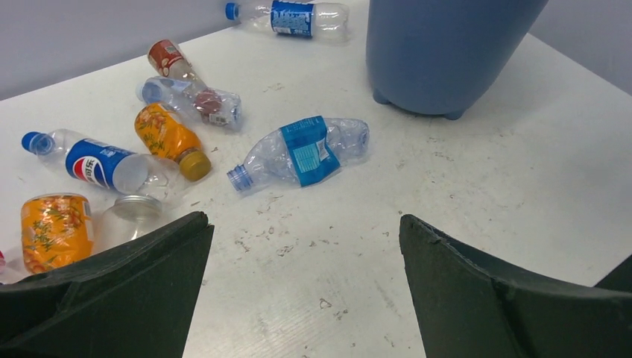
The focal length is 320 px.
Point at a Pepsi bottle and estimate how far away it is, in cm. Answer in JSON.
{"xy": [141, 174], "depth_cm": 40.8}
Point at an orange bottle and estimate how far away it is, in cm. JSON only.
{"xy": [170, 139], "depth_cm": 43.0}
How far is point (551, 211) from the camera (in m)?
0.426
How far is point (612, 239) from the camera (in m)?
0.406
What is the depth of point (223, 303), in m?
0.364
